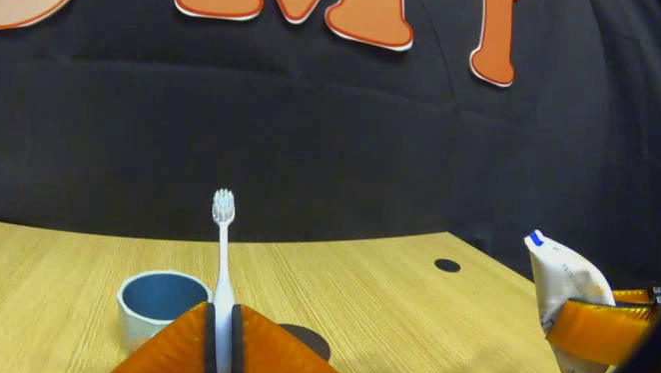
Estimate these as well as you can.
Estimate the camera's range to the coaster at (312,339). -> 13.2 inches.
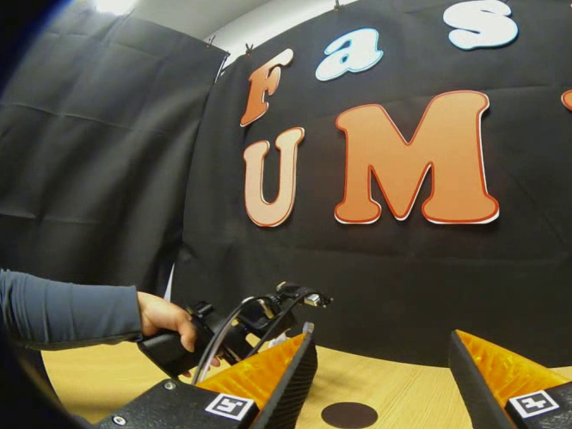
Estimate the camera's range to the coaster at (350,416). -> 12.7 inches.
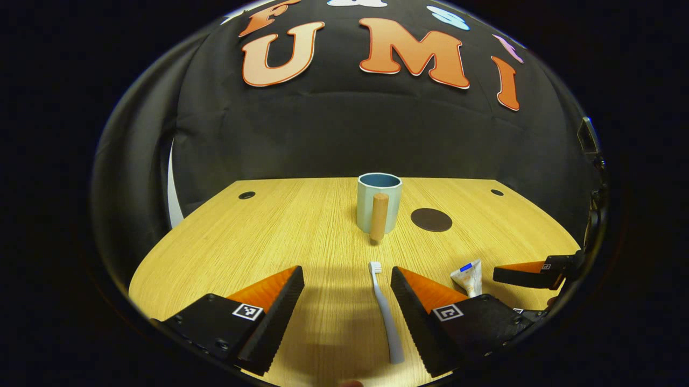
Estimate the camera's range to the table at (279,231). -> 13.1 inches.
